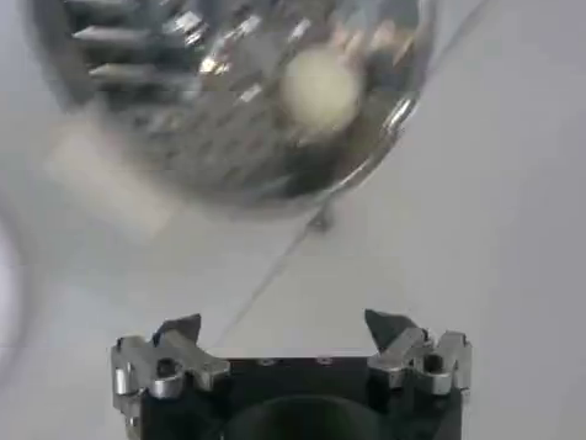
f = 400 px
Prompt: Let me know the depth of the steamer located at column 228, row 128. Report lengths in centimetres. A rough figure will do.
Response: 33 centimetres

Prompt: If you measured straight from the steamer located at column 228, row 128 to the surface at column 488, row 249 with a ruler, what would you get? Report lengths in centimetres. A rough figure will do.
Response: 53 centimetres

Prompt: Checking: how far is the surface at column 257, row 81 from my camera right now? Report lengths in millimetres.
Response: 337 millimetres

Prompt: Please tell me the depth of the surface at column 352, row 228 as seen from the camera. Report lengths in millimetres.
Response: 602 millimetres

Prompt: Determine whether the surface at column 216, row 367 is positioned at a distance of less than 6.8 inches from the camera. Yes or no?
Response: yes

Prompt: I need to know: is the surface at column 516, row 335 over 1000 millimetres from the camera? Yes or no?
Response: no

